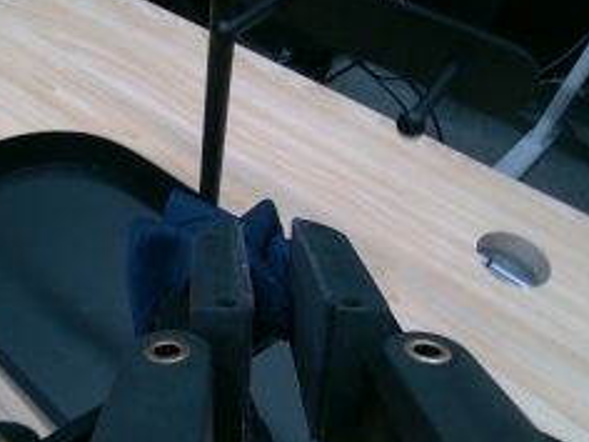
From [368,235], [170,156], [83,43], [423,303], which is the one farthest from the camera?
[83,43]

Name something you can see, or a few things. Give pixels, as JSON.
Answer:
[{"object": "cloth", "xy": [155, 258]}]

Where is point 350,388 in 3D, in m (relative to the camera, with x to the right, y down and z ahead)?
(0.008, 0.024, 0.080)

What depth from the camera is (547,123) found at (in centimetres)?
157.2

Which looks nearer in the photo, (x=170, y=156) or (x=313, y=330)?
(x=313, y=330)

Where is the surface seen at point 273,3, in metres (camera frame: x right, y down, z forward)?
(-0.008, -0.076, 0.195)

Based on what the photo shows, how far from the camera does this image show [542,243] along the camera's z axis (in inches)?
16.03

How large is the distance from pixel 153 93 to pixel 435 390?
0.440 metres

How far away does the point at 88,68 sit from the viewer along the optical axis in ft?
1.551

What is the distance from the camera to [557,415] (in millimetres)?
310

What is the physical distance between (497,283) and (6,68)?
432 millimetres

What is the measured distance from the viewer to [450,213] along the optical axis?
0.413 meters

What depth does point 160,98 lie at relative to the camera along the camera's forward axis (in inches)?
18.01

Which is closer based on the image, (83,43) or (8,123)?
(8,123)

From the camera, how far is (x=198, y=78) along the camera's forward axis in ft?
1.602

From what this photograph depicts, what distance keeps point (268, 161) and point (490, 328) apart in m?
0.194

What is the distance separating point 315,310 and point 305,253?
0.042 feet

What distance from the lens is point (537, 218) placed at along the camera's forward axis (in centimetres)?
42.6
